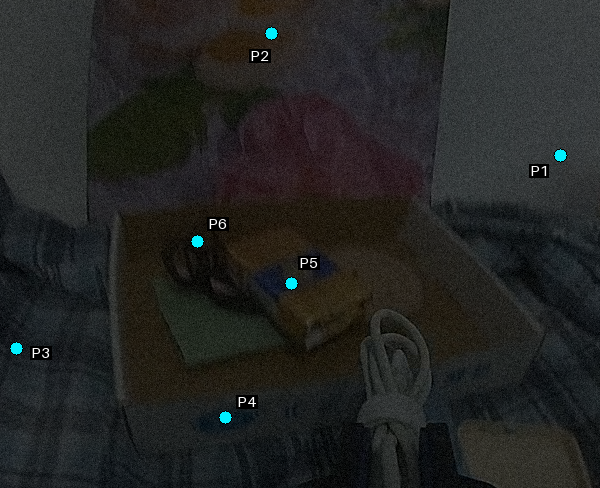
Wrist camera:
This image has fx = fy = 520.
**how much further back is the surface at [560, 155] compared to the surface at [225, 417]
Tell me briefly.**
Estimated 32.1 centimetres.

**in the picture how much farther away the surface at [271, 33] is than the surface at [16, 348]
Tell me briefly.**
11.5 centimetres.

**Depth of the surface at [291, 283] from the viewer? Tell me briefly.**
Around 31.5 centimetres.

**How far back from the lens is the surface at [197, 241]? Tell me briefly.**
That's 35.6 centimetres.

